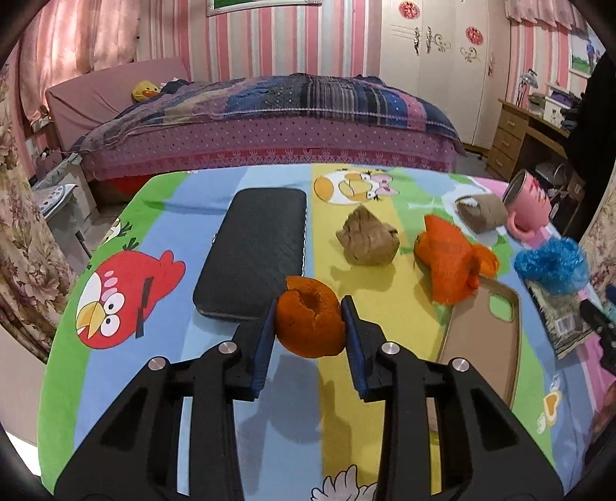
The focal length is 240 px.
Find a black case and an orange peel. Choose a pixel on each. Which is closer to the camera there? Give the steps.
Black case: pixel (254, 254), depth ≈ 18.9 cm
Orange peel: pixel (310, 322), depth ≈ 9.8 cm
Compare the depths: 9.8 < 18.9
Answer: orange peel
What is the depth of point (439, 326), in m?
0.155
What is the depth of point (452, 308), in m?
0.163
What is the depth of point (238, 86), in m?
1.168
